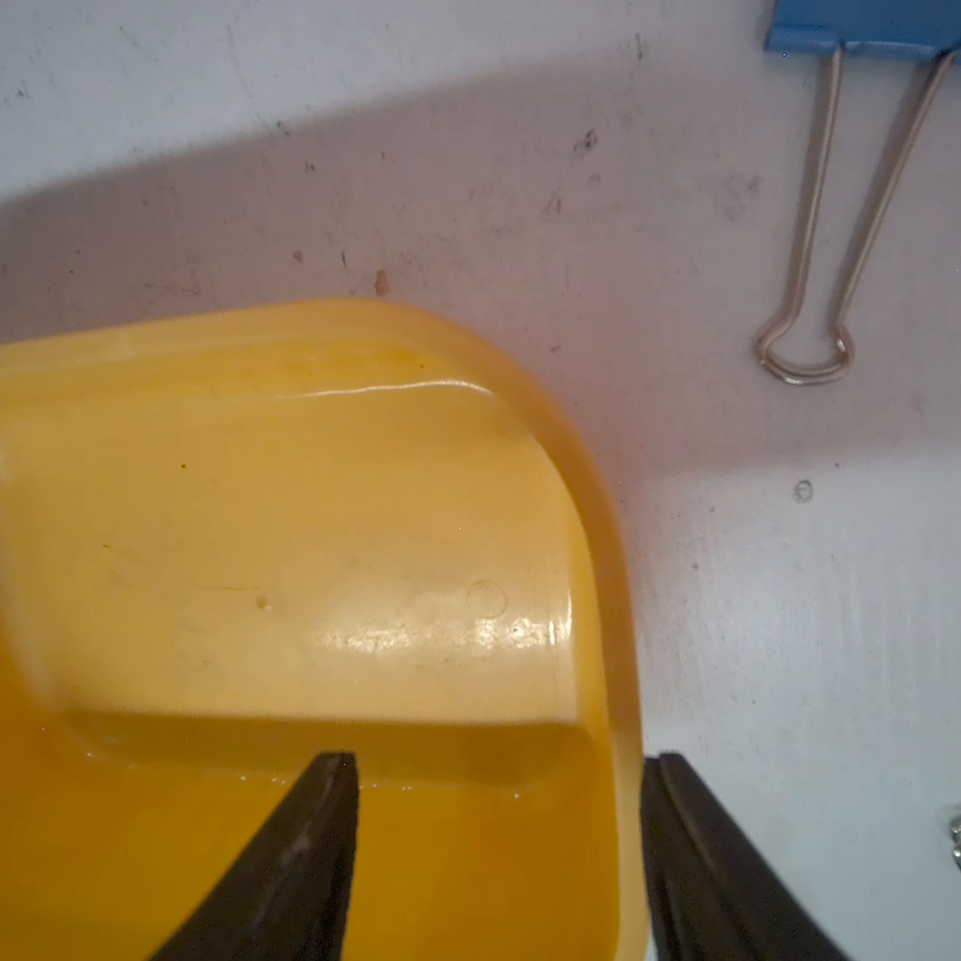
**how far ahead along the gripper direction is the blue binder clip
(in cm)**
Approximately 7.6 cm.

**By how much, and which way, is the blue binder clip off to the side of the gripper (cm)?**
It comes to 8.8 cm right.

